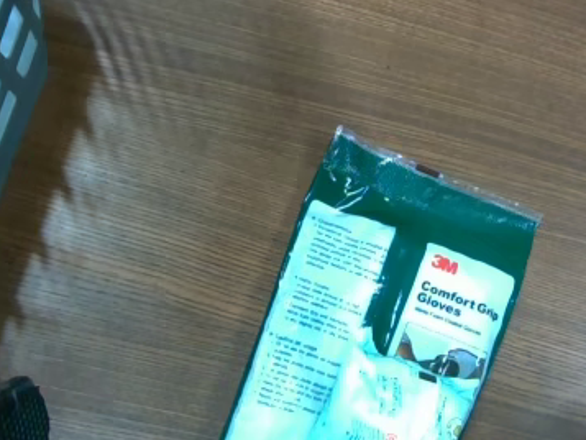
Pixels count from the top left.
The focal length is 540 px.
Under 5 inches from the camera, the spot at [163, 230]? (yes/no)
No.
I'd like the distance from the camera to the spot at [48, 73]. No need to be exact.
Seen from the camera, the spot at [48, 73] lies at a depth of 12 inches.
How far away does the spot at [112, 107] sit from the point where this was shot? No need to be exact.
In camera coordinates, the spot at [112, 107] has a depth of 12 inches.
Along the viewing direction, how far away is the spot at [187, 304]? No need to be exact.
Seen from the camera, the spot at [187, 304] lies at a depth of 12 inches.
